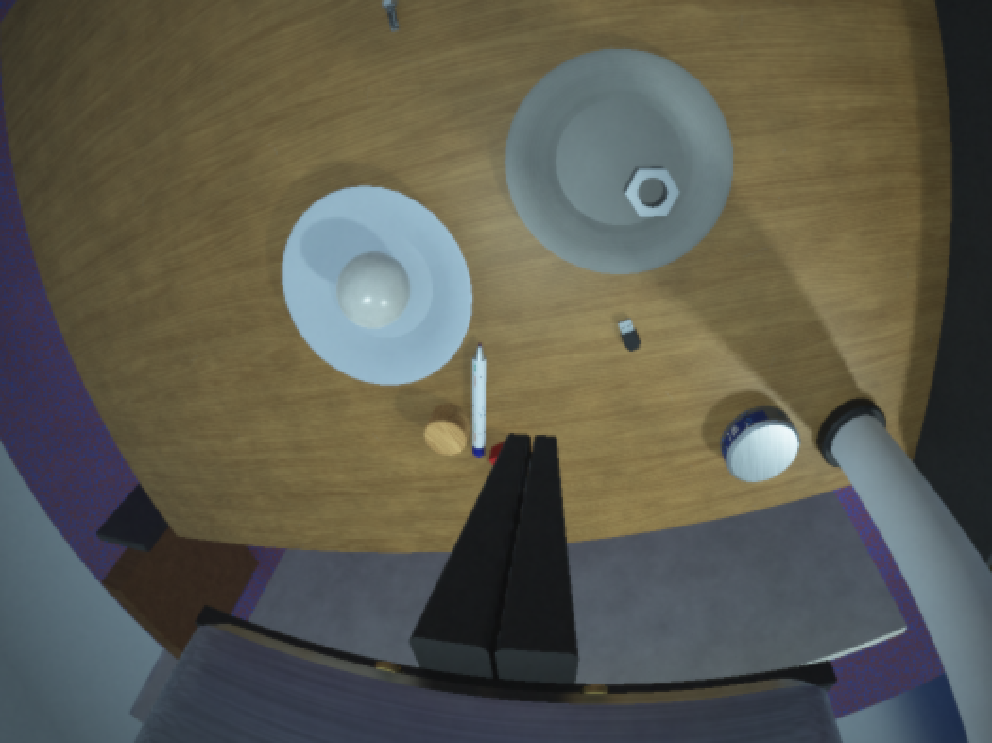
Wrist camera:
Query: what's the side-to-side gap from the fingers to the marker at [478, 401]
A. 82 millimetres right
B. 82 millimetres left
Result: B
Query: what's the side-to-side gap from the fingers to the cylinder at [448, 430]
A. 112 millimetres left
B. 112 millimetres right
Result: A
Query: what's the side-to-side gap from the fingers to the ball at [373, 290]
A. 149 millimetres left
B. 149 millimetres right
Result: A
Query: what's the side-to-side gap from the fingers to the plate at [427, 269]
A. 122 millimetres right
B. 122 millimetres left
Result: B
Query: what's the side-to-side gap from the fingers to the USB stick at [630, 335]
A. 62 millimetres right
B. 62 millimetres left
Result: A
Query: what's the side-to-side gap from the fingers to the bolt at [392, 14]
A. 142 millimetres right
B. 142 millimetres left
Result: B
